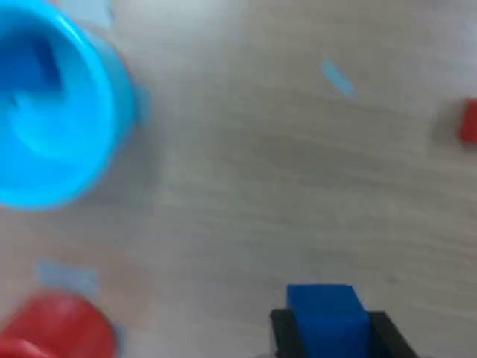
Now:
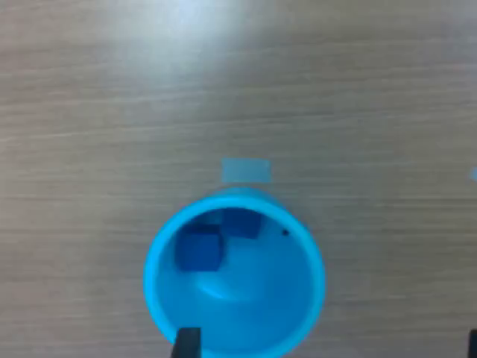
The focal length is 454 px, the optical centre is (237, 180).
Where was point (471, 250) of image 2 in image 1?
[312, 155]
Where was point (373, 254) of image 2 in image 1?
[213, 140]
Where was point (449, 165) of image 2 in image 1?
[305, 58]
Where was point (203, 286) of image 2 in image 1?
[26, 136]
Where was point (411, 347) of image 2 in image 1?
[236, 245]
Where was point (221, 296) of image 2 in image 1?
[44, 151]
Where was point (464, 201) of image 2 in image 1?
[314, 100]
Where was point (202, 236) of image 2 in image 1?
[18, 69]
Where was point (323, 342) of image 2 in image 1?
[148, 223]
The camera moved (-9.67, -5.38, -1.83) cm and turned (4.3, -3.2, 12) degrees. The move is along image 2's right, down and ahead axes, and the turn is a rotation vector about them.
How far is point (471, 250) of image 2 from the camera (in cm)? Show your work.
In image 1: (312, 155)
Lens distortion: small
Without the rotation = (312, 155) rotated by (-4.3, 3.2, -12) degrees = (335, 171)
Parallax in x = 335 − 471 = -136 px
Pixels from centre = 335 − 237 = 98 px
Depth = (focal length × move right − pixels from centre × move ahead) ÷ parallax = (454 × (-9.67) − 98 × (-1.83)) ÷ (-136) = (-4390.18 − (-179.34)) ÷ (-136) = -4210.84 ÷ (-136) = 31.0 cm
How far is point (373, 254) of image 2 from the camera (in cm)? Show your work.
In image 1: (213, 140)
Lens distortion: small
Without the rotation = (213, 140) rotated by (-4.3, 3.2, -12) degrees = (234, 177)
Parallax in x = 234 − 373 = -139 px
Pixels from centre = 234 − 237 = -3 px
Depth = (focal length × move right − pixels from centre × move ahead) ÷ parallax = (454 × (-9.67) − (-3) × (-1.83)) ÷ (-139) = (-4390.18 − 5.49) ÷ (-139) = -4395.67 ÷ (-139) = 31.6 cm
